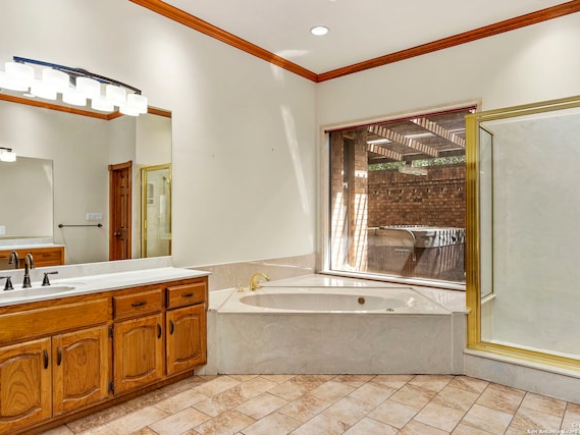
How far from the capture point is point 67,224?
2.66m

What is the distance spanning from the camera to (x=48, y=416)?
2.08 m

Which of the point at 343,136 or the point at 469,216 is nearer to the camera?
the point at 469,216

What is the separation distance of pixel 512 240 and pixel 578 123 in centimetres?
97

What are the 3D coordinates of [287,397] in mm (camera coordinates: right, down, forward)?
(-13, 1175, 2602)

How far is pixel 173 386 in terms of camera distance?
2.75 metres

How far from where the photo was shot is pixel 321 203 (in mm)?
4544

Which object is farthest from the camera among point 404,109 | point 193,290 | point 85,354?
point 404,109

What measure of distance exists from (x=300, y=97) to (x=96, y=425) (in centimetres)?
347

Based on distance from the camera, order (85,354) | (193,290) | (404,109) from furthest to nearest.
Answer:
1. (404,109)
2. (193,290)
3. (85,354)

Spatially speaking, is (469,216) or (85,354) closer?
(85,354)

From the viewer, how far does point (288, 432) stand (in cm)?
219

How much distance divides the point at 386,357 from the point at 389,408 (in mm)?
543

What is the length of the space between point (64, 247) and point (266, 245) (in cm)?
184

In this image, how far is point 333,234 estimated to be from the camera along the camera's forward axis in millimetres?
4600

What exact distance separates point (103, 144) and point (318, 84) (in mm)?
2582

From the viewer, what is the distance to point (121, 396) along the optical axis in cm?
248

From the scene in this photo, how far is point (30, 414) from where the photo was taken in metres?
2.01

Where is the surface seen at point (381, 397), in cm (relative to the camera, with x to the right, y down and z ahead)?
(60, 117, 259)

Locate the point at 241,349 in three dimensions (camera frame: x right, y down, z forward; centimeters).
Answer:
(-37, 99, 298)

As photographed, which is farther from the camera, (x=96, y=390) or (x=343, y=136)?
(x=343, y=136)

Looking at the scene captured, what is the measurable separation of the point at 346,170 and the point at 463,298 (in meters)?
1.89

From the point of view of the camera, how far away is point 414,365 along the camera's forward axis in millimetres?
2959
